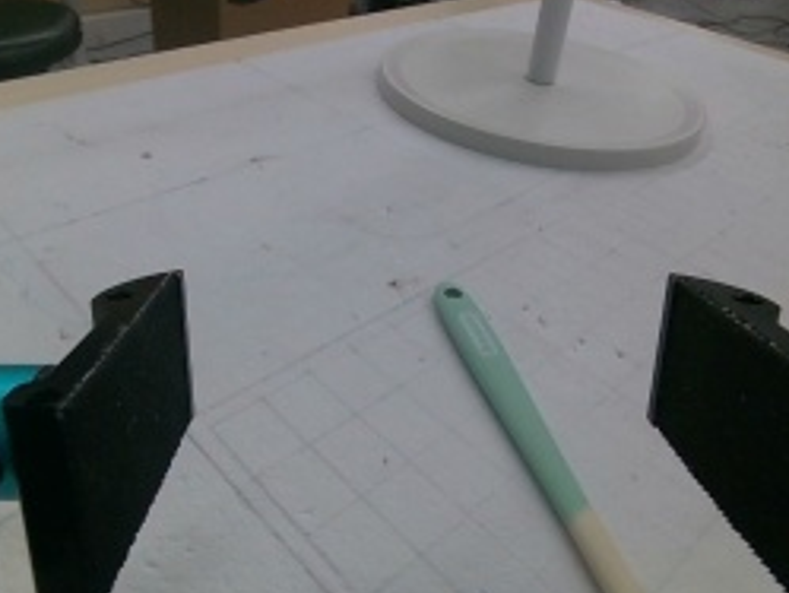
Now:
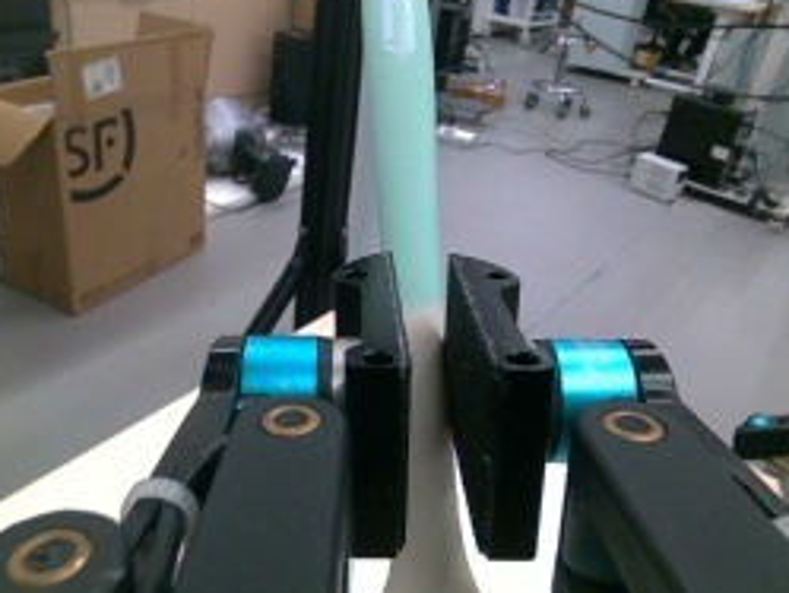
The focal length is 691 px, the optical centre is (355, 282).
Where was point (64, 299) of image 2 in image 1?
hidden
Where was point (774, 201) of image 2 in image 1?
out of view
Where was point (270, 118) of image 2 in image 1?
out of view
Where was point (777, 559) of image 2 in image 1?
on the gripper
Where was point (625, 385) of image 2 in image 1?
on the gripper
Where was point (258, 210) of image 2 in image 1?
hidden
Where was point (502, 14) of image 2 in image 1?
out of view
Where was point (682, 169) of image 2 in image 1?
out of view
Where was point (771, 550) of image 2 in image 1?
on the gripper
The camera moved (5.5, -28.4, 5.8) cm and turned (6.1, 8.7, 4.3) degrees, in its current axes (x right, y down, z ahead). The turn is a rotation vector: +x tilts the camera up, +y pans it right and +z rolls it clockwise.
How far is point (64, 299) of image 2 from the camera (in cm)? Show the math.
Match in image 1: hidden, so can't triangulate
Depth ≈ 175.8 cm
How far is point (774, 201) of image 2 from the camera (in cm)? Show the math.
Match in image 1: out of view, so can't triangulate
Depth ≈ 284.0 cm
